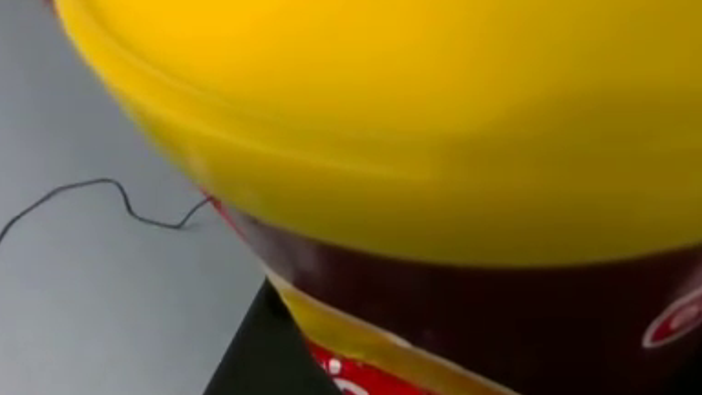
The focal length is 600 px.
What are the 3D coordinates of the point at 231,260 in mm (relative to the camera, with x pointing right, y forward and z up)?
(-253, 1347, -135)

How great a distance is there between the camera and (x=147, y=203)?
1450mm

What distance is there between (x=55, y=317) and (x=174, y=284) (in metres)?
0.261

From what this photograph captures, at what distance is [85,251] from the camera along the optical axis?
1.450 metres

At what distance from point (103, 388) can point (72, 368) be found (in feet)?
0.297

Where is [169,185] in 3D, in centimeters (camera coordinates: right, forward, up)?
(-41.8, 146.2, 2.9)

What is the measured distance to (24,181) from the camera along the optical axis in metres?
1.559

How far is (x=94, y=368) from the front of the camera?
1296 millimetres

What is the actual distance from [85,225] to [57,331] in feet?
0.826

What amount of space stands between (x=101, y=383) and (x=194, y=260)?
0.291 m

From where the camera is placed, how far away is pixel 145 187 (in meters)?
1.476

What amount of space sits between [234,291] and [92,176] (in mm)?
502

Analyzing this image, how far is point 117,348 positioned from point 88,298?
0.483 ft

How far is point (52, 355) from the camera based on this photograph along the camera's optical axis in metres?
1.331

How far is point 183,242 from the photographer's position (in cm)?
140.0

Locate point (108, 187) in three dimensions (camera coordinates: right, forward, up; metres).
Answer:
(-0.576, 1.526, 0.026)

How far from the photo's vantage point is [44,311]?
4.554ft

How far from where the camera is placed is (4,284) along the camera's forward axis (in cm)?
144.4
